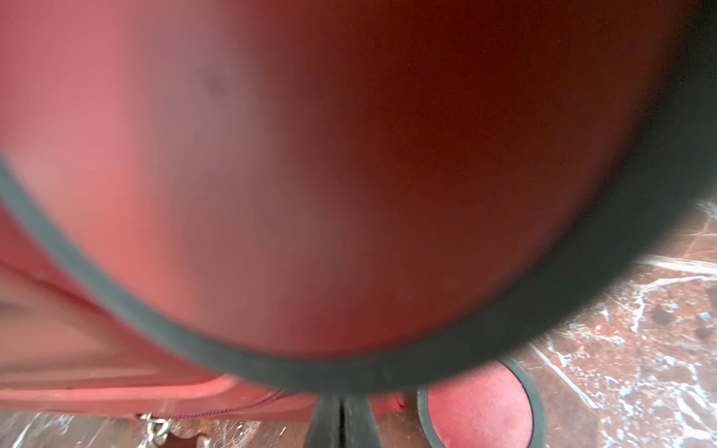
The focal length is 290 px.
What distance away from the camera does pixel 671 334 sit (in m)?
0.16

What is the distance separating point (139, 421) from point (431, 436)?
28.1 centimetres

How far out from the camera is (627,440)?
14.6 cm

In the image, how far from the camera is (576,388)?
0.539 ft

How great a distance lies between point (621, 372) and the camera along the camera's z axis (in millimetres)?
162

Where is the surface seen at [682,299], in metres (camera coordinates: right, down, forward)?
(0.184, 0.040, 0.172)

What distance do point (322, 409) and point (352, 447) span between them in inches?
0.64

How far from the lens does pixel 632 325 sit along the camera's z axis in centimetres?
17.3

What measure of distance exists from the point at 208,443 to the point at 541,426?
0.789 ft

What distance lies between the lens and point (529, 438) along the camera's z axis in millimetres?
147

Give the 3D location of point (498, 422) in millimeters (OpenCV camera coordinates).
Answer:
(74, 99, 154)

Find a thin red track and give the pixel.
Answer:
[221,414]

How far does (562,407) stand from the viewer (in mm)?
162

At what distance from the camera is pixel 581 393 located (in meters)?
0.16
